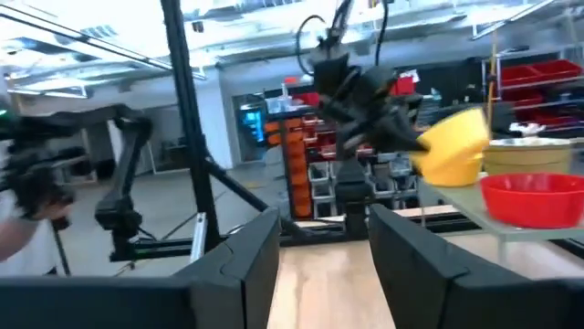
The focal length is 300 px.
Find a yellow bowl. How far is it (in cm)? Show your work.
Pixel: (454, 138)
Edge pixels: (440, 120), (461, 165)
Span in the image = sqrt((461 - 440)^2 + (165 - 120)^2) = 50 px
Real span: about 8.9 cm
Distance = focal length * real span / span in the image = 300 * 8.9 / 50 = 53.4 cm
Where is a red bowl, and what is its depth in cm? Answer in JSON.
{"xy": [532, 200], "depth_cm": 34.1}
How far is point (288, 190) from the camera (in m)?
2.812
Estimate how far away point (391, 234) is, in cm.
8.4
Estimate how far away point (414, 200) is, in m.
2.298
